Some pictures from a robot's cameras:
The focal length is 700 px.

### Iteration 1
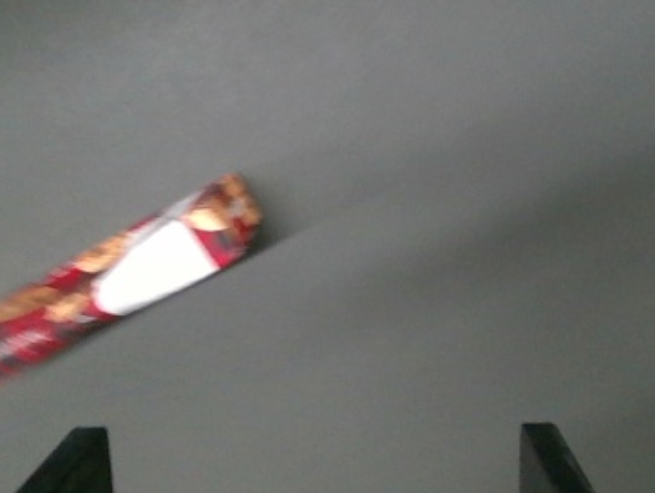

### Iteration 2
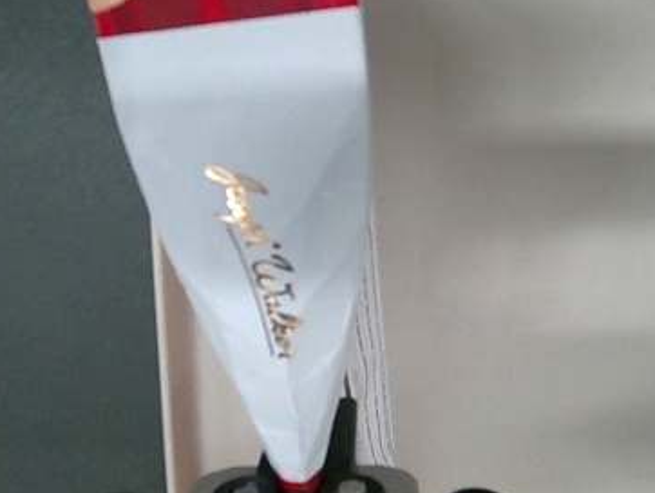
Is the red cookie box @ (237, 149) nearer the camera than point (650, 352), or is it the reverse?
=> red cookie box @ (237, 149)
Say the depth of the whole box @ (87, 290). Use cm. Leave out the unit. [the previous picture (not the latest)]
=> 48.0
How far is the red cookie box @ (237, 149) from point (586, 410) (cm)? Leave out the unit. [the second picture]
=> 18.0
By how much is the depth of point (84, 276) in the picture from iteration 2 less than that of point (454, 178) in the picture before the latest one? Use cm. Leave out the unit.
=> 25.7
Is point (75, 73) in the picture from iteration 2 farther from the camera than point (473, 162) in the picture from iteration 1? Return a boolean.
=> False
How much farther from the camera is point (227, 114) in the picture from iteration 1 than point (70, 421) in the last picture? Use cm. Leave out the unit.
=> 24.8
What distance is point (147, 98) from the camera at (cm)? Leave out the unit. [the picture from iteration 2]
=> 11.3
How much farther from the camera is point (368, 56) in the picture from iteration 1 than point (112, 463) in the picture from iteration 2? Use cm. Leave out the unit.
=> 22.5
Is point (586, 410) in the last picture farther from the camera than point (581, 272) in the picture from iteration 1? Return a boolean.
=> False
